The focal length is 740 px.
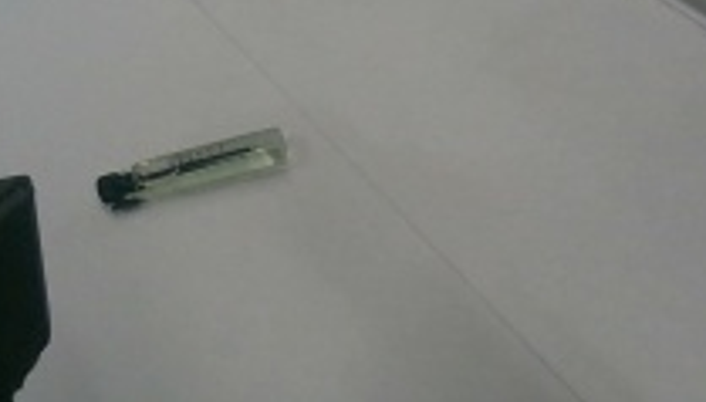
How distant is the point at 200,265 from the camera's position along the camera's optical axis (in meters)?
0.19

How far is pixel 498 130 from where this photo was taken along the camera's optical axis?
191 mm

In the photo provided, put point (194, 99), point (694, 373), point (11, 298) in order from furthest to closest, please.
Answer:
1. point (194, 99)
2. point (694, 373)
3. point (11, 298)

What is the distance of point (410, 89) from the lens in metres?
0.20

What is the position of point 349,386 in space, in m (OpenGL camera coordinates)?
(-0.001, -0.043, -0.171)

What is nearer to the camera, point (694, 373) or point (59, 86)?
point (694, 373)

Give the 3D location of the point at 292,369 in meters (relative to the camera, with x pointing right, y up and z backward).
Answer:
(-0.014, -0.040, -0.176)

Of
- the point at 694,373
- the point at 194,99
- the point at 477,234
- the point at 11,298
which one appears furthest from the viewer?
the point at 194,99

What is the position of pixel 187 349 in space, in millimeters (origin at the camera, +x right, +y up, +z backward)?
(-41, -37, -182)

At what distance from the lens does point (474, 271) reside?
0.581 feet

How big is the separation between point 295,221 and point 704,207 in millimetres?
99

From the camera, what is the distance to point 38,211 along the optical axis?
0.684 feet

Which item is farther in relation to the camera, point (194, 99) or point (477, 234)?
point (194, 99)

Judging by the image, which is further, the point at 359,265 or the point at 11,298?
the point at 359,265

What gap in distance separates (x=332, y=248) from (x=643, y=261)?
0.241ft

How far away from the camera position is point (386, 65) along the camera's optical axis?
207 millimetres

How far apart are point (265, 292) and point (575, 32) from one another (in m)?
0.11

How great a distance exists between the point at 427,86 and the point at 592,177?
5.0 cm

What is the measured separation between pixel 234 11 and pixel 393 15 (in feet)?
0.17

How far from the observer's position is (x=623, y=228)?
174 millimetres

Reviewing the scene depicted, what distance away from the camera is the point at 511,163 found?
187 mm

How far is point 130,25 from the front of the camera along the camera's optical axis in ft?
0.76

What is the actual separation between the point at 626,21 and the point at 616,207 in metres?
0.06
